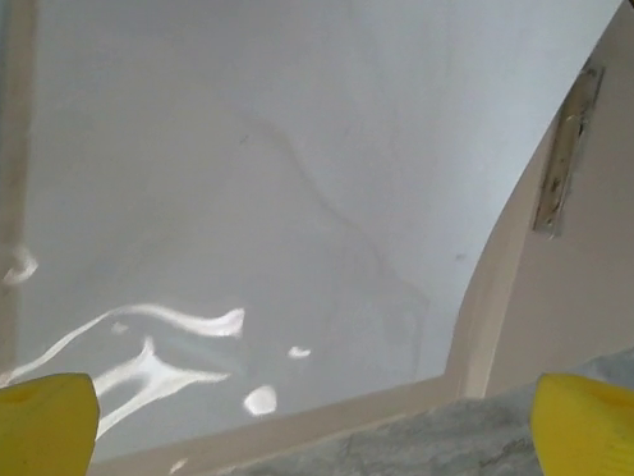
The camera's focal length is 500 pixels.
Is the spot at pixel (505, 229) at less than 20 centimeters from the camera?
A. Yes B. No
Answer: B.
closest to cam between the spot at pixel (332, 7) and the spot at pixel (116, 100)?
A. the spot at pixel (116, 100) B. the spot at pixel (332, 7)
Answer: A.
What is the distance between the camera and the spot at pixel (230, 475)?
A. 21.7 centimeters B. 4.5 centimeters C. 2.1 centimeters D. 9.9 centimeters
Answer: A.
